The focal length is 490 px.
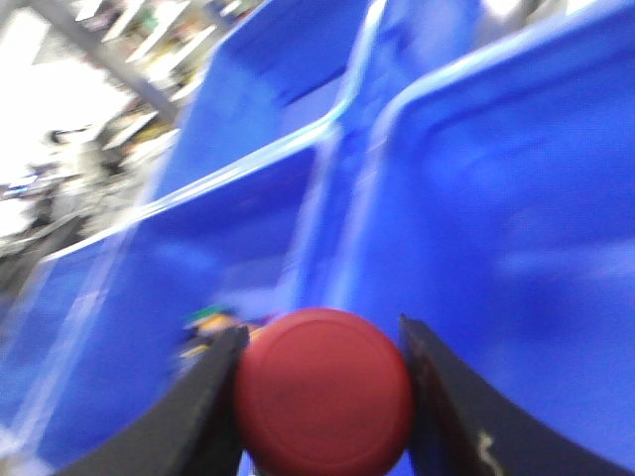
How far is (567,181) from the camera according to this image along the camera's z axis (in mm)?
371

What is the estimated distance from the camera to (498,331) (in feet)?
1.258

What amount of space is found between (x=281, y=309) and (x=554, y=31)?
0.233m

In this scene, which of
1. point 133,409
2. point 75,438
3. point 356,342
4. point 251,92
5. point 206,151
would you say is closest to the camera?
point 356,342

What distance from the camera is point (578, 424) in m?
0.318

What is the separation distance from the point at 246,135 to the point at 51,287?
543 mm

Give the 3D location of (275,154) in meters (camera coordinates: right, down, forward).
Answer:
(-0.037, -0.068, 0.458)

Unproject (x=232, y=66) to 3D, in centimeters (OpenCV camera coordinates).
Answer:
(-14.0, -27.5, 84.2)

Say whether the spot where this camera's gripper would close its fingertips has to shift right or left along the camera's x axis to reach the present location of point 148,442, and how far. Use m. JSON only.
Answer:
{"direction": "left", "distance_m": 0.027}

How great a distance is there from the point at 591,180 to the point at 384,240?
0.169m

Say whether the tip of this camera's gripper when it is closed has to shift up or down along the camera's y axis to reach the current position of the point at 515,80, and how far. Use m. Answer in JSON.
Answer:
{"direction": "up", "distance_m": 0.121}

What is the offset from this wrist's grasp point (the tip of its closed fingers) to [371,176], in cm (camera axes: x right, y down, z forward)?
(3.6, -6.7, 21.5)

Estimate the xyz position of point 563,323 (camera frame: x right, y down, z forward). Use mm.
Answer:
(178, 70, 354)

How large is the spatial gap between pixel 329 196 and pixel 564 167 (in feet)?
0.561

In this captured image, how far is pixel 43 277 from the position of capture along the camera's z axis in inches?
40.14

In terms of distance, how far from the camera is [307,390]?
0.099 metres

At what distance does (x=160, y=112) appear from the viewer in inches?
49.96

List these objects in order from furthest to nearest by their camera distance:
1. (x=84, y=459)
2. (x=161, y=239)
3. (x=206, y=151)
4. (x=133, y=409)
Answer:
(x=206, y=151) → (x=161, y=239) → (x=133, y=409) → (x=84, y=459)

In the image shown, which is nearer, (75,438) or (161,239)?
(75,438)

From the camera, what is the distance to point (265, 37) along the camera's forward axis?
774mm

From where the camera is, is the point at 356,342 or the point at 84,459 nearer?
the point at 84,459

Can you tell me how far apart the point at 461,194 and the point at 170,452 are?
349 millimetres

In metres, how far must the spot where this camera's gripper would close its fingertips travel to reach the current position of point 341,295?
0.179

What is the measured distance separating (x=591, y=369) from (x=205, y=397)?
32.6 cm

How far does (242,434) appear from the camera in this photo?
0.309ft

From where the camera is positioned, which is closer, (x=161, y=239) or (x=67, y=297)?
(x=161, y=239)

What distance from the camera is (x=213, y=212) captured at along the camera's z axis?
589mm
